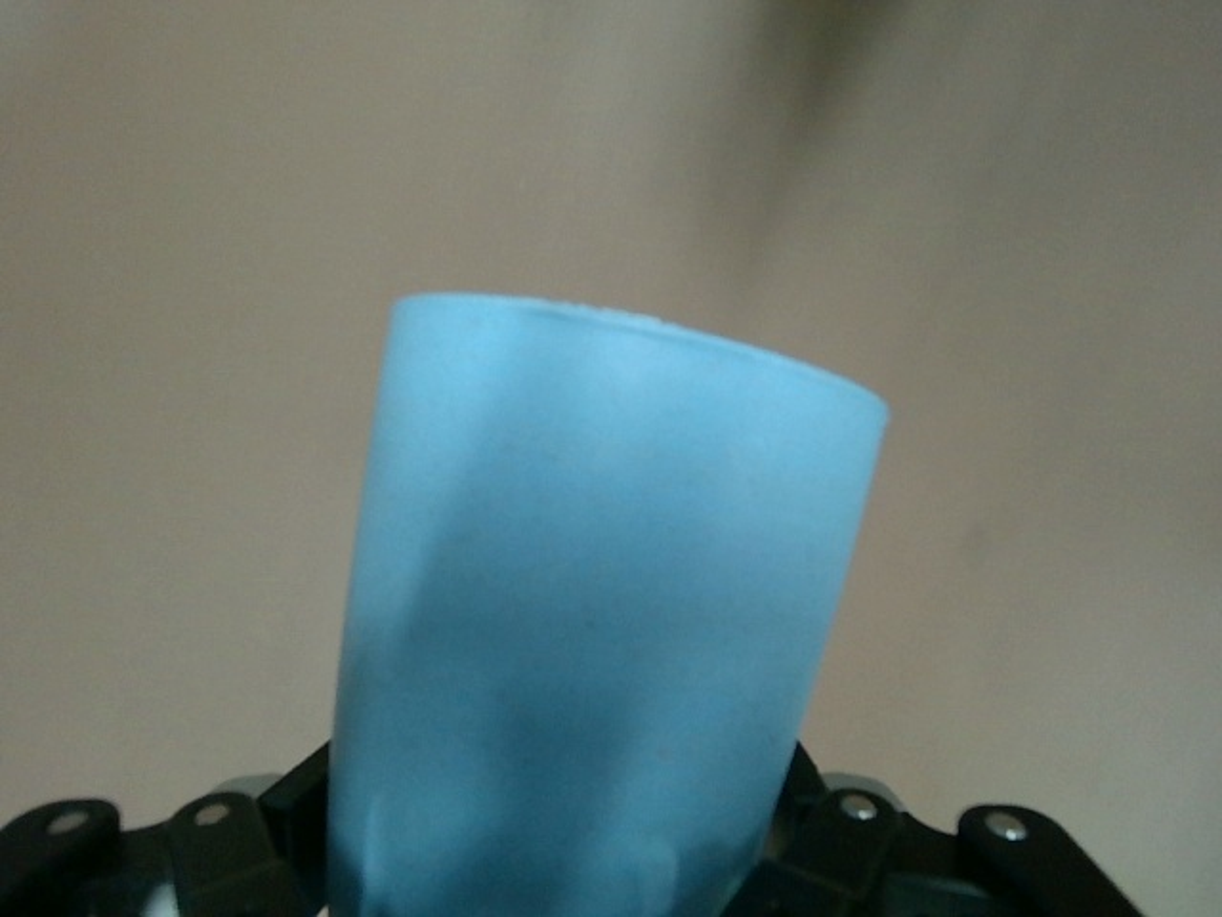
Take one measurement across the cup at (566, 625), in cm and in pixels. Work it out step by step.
True span ≈ 7.7 cm
Opposite edges: (350, 595), (819, 662)
Apparent span = √((819 - 350)² + (662 - 595)²) = 474 px
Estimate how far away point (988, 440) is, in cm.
41.9
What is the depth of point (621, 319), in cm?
9.6
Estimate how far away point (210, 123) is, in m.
0.381
